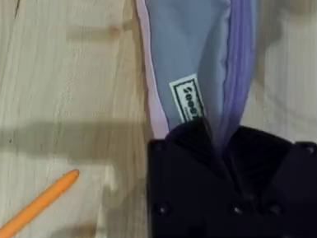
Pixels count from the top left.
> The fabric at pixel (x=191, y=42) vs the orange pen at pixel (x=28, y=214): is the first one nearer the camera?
yes
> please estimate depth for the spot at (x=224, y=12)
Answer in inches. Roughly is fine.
7in
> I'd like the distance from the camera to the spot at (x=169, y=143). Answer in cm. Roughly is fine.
16cm
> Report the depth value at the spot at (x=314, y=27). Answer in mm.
301mm
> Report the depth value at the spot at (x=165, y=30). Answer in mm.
203mm
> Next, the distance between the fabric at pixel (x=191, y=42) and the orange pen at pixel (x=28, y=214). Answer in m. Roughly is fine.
0.17m
